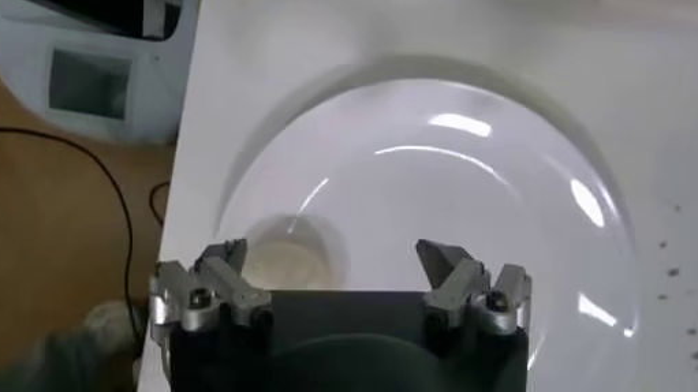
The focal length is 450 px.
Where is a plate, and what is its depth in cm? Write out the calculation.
Position in the image: (418, 159)
Opposite edges: (266, 146), (638, 290)
Span in pixels = √((638 - 266)² + (290 - 146)²) = 399 px
Actual span ≈ 29.8 cm
Distance from the camera = focal length × actual span / span in pixels = 450 × 29.8 / 399 = 33.6 cm
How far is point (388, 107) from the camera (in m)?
0.342
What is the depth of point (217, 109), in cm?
37.3
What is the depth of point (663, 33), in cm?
35.6
